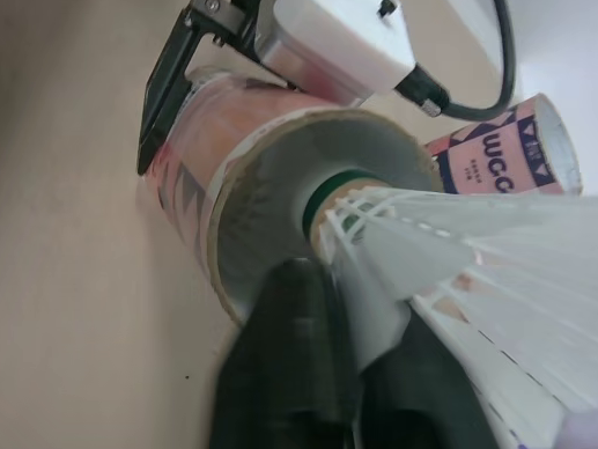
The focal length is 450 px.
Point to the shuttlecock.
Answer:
(492, 286)

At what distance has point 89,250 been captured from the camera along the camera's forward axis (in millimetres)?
194

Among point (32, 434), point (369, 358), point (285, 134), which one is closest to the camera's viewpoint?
point (369, 358)

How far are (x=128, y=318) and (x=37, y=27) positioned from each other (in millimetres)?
136

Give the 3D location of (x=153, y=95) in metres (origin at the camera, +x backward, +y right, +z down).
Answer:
(-0.175, -0.056, -0.050)

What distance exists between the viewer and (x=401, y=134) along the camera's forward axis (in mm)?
126

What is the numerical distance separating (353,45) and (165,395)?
16.5 centimetres

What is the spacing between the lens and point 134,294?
204mm

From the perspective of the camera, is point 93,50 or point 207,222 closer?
point 207,222

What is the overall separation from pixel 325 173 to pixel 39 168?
0.132 meters

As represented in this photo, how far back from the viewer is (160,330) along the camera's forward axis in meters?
0.209

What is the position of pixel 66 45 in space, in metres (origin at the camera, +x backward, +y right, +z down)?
(-0.208, -0.108, -0.083)

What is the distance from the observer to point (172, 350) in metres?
0.211

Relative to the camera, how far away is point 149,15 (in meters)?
0.248

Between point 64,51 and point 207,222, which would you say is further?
point 64,51

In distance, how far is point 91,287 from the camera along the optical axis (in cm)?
19.0

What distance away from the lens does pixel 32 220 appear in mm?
179

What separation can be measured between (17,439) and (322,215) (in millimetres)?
141
